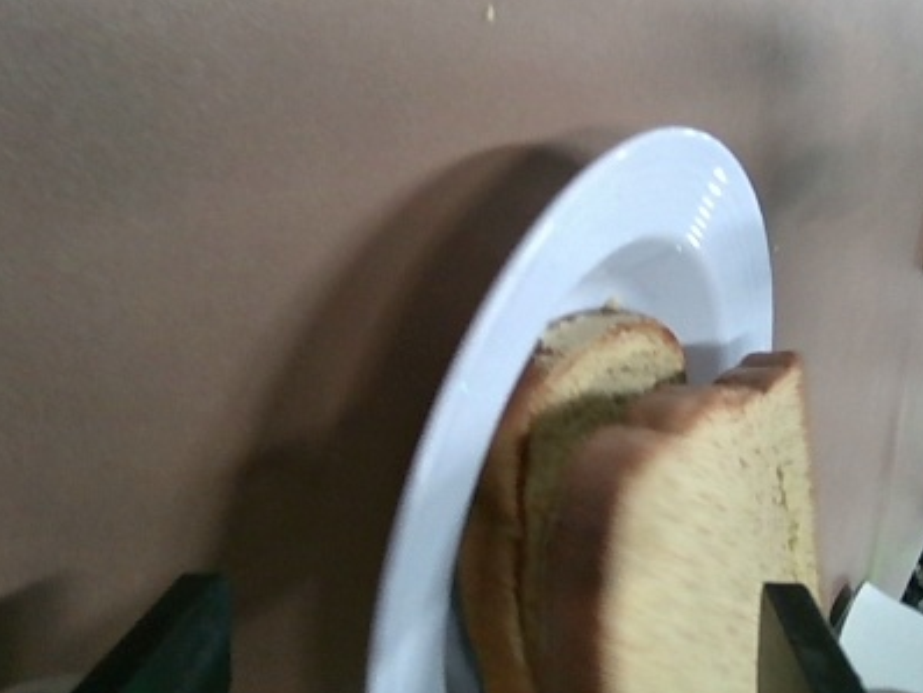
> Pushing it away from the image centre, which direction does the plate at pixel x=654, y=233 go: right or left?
right
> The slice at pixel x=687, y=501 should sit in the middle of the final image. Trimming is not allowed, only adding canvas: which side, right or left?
right
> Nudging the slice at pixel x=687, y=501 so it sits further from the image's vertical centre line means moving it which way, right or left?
right
